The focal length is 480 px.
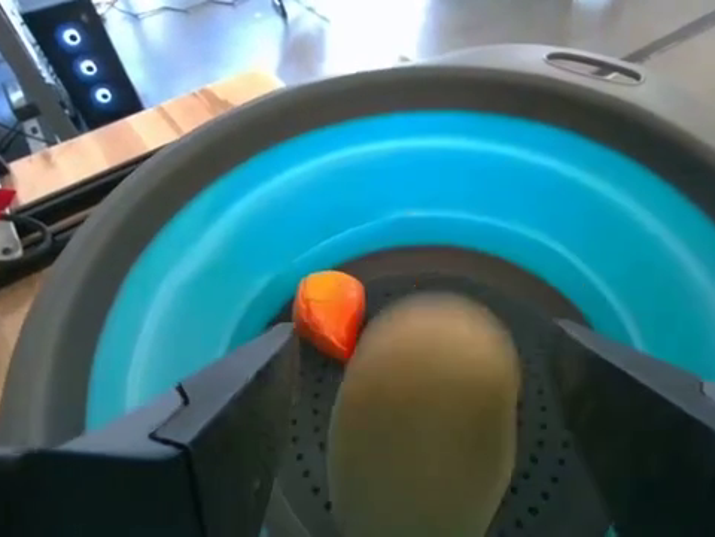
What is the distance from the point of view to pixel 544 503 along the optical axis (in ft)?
0.48

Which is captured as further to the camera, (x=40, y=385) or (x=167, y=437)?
(x=40, y=385)

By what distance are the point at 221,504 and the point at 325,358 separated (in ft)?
0.38

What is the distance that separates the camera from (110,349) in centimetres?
13.6

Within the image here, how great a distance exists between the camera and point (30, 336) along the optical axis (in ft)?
0.39

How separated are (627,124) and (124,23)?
11.010 ft

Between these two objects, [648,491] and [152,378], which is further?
[152,378]

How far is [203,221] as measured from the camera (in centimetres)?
16.9

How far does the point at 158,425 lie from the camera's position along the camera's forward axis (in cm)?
6.5

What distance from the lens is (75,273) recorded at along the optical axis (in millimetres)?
133

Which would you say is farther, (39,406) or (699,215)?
(699,215)

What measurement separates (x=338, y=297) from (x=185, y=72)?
2.60 m

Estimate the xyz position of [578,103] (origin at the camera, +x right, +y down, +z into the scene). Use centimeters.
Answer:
(7.8, -5.8, 16.6)

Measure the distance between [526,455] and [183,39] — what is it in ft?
9.83

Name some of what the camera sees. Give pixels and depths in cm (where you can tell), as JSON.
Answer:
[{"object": "olive fruit", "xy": [422, 403]}, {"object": "bowl", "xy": [629, 209], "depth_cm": 16.1}]

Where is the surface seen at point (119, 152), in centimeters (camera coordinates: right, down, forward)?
(-26.3, -12.9, 55.5)

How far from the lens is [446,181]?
199mm

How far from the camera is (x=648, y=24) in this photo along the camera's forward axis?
236.0 centimetres
